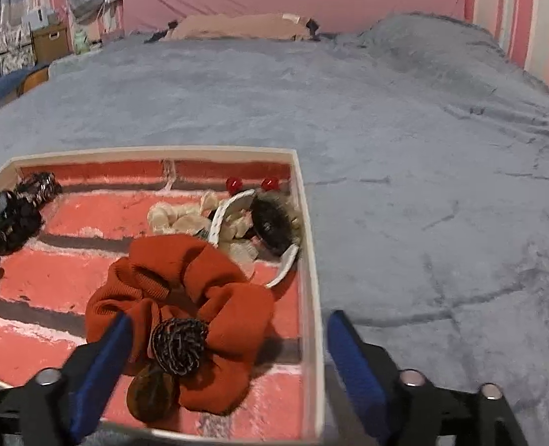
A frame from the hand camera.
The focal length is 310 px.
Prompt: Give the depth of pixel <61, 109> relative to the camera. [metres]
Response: That's 0.475 metres.

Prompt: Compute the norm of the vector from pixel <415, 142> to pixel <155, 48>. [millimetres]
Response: Somewhere around 985 millimetres.

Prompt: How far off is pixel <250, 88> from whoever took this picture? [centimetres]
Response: Its depth is about 53.1 centimetres.

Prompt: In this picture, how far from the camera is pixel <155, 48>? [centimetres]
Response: It's roughly 94.7 centimetres from the lens.

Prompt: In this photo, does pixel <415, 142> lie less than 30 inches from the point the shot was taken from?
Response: yes

